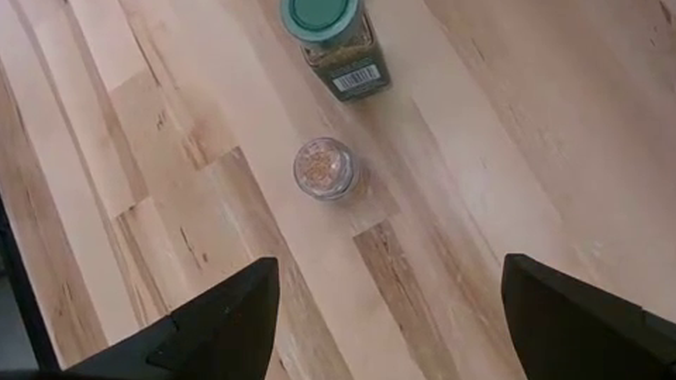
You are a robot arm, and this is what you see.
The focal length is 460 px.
Q: depth of the spot at column 471, row 175
(1) 25 inches
(2) 13 inches
A: (2) 13 inches
Q: How much distance separates the camera from the spot at column 347, row 107?
(1) 30 inches
(2) 63 inches
(3) 14 inches
A: (3) 14 inches
Q: Along the viewing direction, how far away is the spot at column 483, row 277?
(1) 6 inches
(2) 8 inches
(3) 18 inches
(4) 12 inches
A: (4) 12 inches
Q: does the spot at column 628, row 280 sit closer to the lens than the spot at column 556, row 318 does
(1) No
(2) Yes
A: (1) No
Q: camera to the spot at column 354, row 362 distance pls
(1) 3 inches
(2) 13 inches
(3) 6 inches
A: (2) 13 inches
Q: In three-dimensional space, how far apart are the spot at column 628, row 280 and the spot at column 471, row 175?
(1) 2 inches
(2) 3 inches
(3) 5 inches
A: (3) 5 inches
